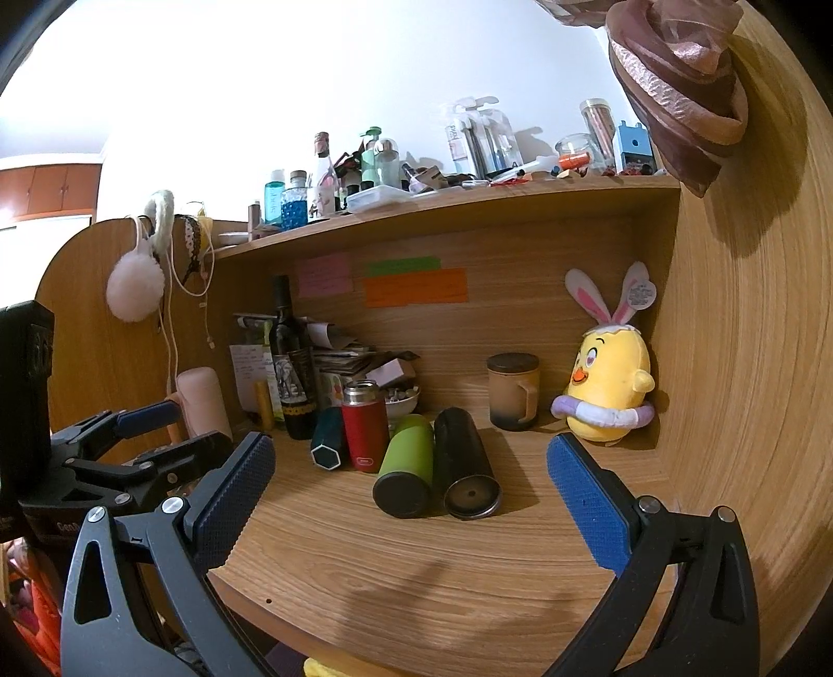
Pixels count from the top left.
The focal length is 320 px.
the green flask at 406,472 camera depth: 32.7 centimeters
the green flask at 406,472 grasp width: 6.0 centimeters
